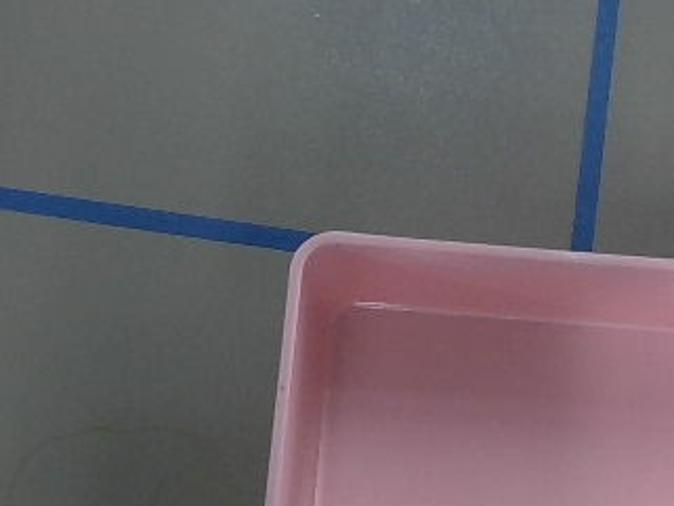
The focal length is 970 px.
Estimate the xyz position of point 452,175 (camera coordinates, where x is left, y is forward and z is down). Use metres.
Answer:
(-0.053, 0.445, -0.036)

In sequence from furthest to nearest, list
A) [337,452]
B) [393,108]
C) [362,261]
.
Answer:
[393,108] > [337,452] > [362,261]

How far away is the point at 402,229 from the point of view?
44.1cm

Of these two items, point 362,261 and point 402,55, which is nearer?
point 362,261

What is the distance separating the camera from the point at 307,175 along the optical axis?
0.447 meters

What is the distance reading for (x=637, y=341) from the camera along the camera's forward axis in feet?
1.402

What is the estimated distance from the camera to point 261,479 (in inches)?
16.67

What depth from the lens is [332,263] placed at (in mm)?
361

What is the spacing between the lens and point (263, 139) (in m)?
0.451

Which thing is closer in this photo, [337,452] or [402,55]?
[337,452]

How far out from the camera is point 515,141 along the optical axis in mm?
448

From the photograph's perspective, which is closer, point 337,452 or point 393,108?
point 337,452

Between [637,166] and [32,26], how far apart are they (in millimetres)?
291

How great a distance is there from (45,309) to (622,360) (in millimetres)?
257

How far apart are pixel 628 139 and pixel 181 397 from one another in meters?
0.236

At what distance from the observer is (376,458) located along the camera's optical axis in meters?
0.422

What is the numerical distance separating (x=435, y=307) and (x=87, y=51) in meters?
0.202

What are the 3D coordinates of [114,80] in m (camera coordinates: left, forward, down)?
(0.103, 0.458, -0.080)

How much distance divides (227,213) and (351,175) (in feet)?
0.193

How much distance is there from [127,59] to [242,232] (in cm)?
9.9

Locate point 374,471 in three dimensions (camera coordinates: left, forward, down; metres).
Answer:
(-0.016, 0.421, 0.094)

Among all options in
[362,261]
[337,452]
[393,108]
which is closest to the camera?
[362,261]

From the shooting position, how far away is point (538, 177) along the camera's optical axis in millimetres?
444
